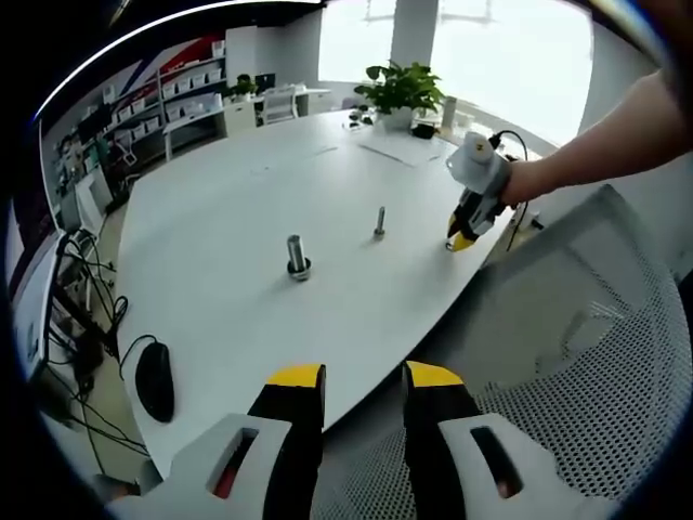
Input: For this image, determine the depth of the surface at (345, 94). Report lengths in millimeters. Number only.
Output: 3039
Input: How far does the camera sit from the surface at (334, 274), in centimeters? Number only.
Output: 33.7
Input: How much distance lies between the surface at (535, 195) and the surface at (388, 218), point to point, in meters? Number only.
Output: 0.276
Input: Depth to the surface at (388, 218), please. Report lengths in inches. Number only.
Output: 17.4
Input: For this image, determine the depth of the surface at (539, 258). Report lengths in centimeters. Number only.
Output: 24.9
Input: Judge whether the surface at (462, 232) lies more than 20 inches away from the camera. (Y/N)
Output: N
